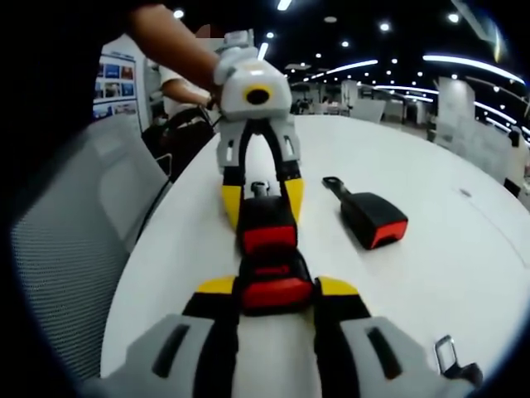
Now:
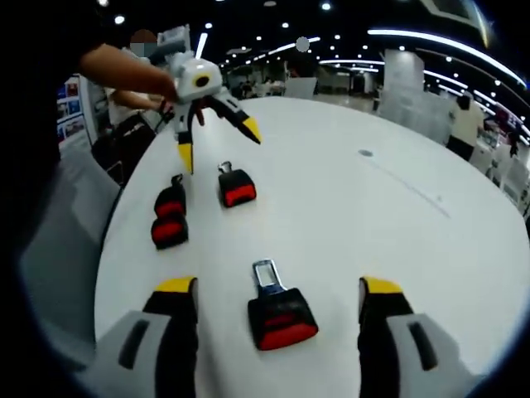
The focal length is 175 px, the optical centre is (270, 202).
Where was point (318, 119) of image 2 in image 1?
[402, 146]
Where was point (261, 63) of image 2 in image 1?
[318, 82]
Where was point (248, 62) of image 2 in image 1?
[305, 80]
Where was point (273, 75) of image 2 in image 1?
[330, 96]
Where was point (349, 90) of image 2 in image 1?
[402, 119]
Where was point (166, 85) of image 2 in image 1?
moved
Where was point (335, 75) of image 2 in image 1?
[389, 101]
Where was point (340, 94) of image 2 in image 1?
[394, 123]
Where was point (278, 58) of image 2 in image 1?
[336, 79]
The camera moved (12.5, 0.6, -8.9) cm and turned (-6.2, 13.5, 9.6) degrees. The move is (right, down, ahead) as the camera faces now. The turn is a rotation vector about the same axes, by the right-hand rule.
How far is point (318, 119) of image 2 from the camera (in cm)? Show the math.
Same point in image 1: (402, 146)
Lens distortion: too large to triangulate
Depth by eye ≈ 64.4 cm
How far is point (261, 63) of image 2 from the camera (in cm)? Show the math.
Same point in image 1: (318, 82)
Lens distortion: too large to triangulate
Depth by eye ≈ 457.5 cm
